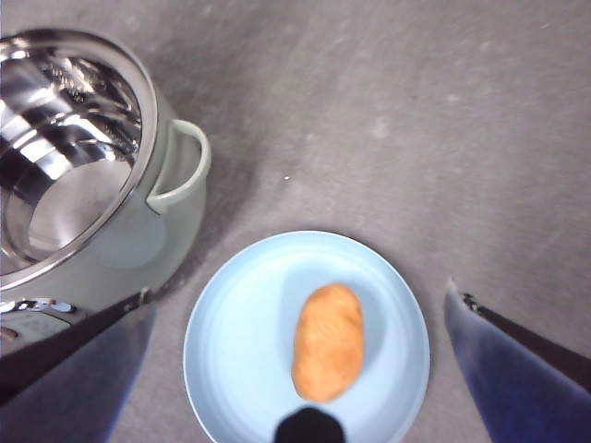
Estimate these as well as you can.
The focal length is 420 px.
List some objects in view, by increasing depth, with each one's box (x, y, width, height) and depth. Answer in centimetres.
1. light blue plate: [184, 232, 245, 211]; 36.1 cm
2. silver metal lid: [0, 30, 157, 259]; 39.3 cm
3. stainless steel pot: [0, 30, 211, 282]; 42.5 cm

